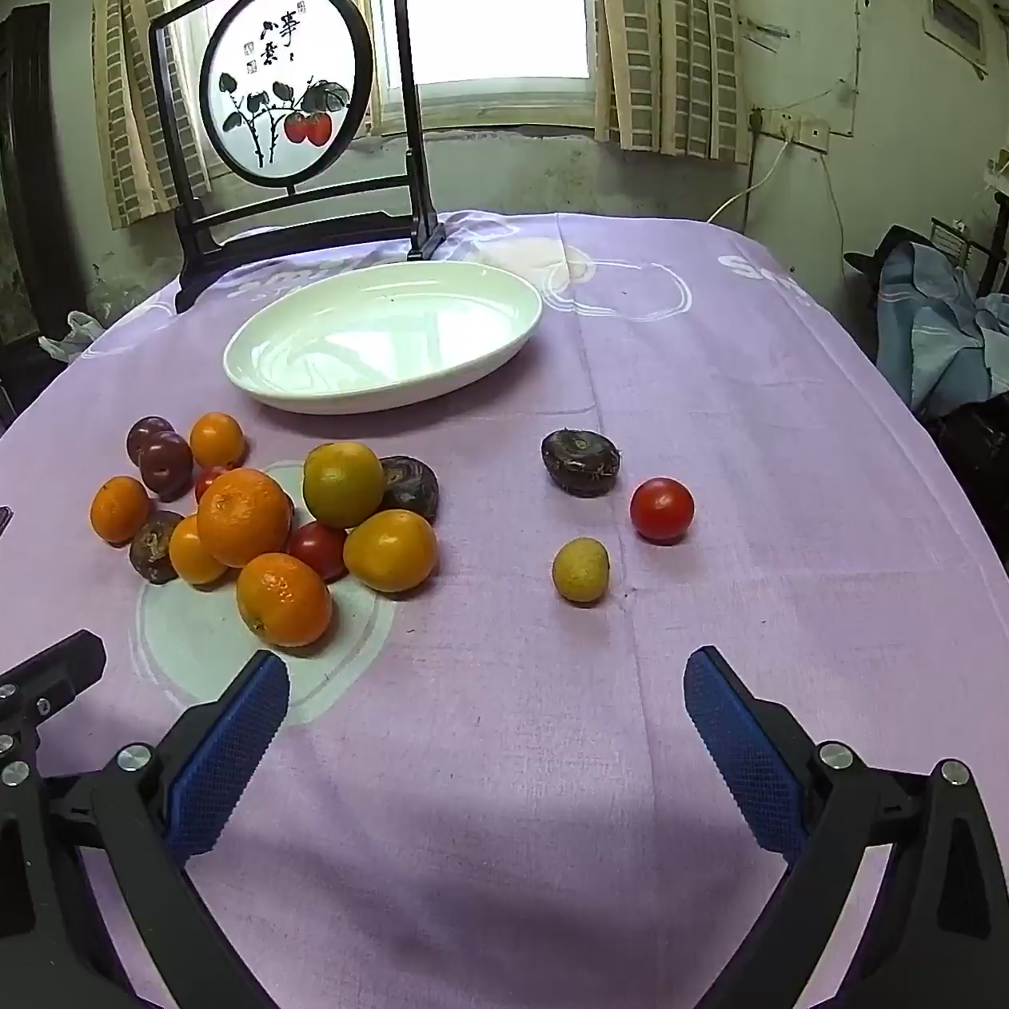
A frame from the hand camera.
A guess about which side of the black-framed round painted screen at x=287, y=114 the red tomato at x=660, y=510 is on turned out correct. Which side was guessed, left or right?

Right.

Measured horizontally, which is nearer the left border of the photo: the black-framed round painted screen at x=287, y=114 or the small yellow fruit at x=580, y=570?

The black-framed round painted screen.

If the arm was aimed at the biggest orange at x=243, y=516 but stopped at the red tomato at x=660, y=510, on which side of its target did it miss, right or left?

Right.

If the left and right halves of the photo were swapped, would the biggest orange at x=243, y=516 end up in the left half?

No.

